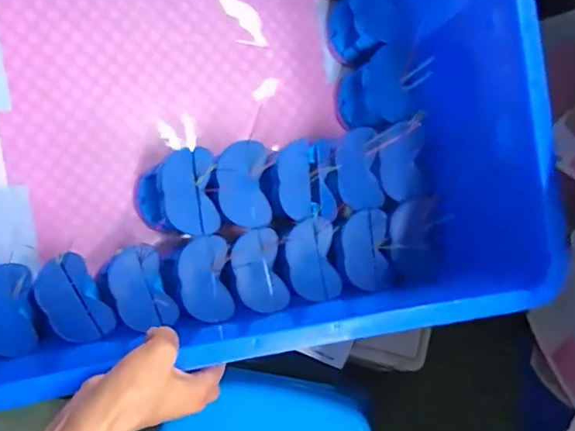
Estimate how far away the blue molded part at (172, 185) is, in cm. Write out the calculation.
Endpoints: (183, 147), (183, 235)
Physical size: about 10.0 cm
Size in the image = 235 - 147 = 88 px
Focal length: about 540 px
Depth = focal length * physical size / size in the image = 540 * 10.0 / 88 = 61.4 cm
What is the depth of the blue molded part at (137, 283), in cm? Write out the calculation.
Endpoints: (124, 248), (153, 327)
Physical size: about 9.3 cm
Size in the image = sqrt((153 - 124)^2 + (327 - 248)^2) = 84 px
Depth = focal length * physical size / size in the image = 540 * 9.3 / 84 = 59.8 cm
